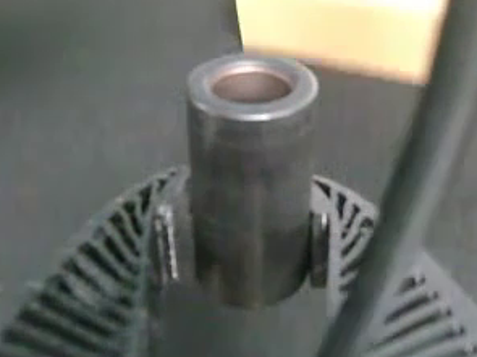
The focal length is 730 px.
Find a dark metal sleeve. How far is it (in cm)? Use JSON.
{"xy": [257, 147], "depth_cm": 10.7}
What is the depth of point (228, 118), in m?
0.105
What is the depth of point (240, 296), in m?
0.121
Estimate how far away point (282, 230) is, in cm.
11.6
